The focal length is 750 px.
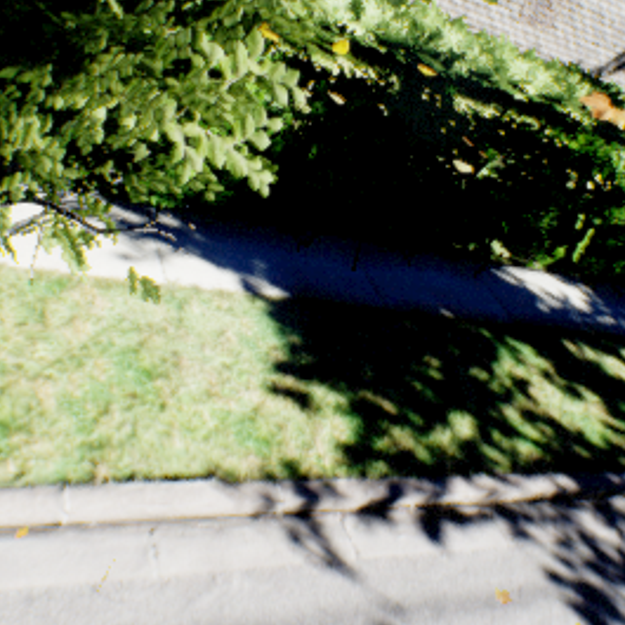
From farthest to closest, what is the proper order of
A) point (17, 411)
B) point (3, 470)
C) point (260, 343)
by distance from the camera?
1. point (260, 343)
2. point (17, 411)
3. point (3, 470)

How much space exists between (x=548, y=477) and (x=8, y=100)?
5.50 metres

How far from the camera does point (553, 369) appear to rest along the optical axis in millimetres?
7917

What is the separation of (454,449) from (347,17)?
607 cm

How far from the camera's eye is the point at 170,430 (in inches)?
205

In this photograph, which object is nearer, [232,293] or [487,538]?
[487,538]

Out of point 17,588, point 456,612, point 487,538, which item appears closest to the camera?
point 17,588

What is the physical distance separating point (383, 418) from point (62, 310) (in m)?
2.59

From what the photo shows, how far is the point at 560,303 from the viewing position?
926 cm

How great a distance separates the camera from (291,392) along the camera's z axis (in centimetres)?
597

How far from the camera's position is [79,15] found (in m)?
2.29

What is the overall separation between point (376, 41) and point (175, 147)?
8.13 metres

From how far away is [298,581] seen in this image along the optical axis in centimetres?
491

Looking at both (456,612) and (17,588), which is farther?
(456,612)

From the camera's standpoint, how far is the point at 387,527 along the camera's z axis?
18.1ft

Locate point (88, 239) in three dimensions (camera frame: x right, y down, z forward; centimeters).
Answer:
(-97, -34, 334)

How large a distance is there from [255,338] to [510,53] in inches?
289

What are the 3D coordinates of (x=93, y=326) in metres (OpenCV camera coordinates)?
(-1.57, 0.06, 5.62)

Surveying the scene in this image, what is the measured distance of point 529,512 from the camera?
6258 millimetres

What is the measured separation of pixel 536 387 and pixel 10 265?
193 inches

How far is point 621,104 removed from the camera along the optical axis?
40.5 ft

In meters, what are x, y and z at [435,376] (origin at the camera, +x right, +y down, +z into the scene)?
(1.12, 0.52, 6.94)

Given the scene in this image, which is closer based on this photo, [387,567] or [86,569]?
[86,569]
